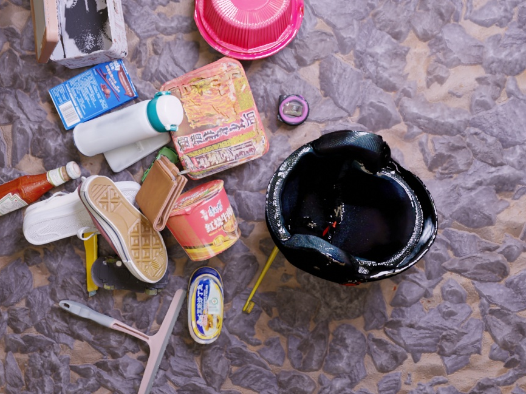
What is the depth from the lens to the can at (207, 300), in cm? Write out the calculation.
Edge pixels: (205, 266), (205, 344)
True size across the view: about 15.4 cm
Apparent size = 344 - 266 = 78 px
Focal length: about 560 px
Depth = focal length * true size / apparent size = 560 * 15.4 / 78 = 110.6 cm
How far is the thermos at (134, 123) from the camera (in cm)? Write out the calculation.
Edge pixels: (73, 139), (182, 106)
True size across the view: about 20.7 cm
Apparent size = sqrt((182 - 73)^2 + (139 - 106)^2) = 114 px
Depth = focal length * true size / apparent size = 560 * 20.7 / 114 = 101.7 cm
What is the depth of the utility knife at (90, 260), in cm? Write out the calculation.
Edge pixels: (90, 235), (91, 296)
True size across the view: about 12.7 cm
Apparent size = sqrt((91 - 90)^2 + (296 - 235)^2) = 61 px
Depth = focal length * true size / apparent size = 560 * 12.7 / 61 = 116.6 cm
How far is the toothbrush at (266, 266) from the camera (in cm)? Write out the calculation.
Edge pixels: (276, 246), (245, 313)
True size across the view: about 14.5 cm
Apparent size = sqrt((276 - 245)^2 + (313 - 246)^2) = 74 px
Depth = focal length * true size / apparent size = 560 * 14.5 / 74 = 109.7 cm
